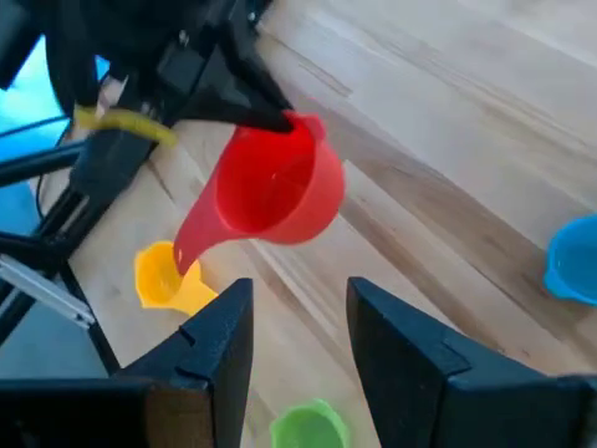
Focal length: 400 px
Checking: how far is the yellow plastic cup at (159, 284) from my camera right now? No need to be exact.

about 18 inches

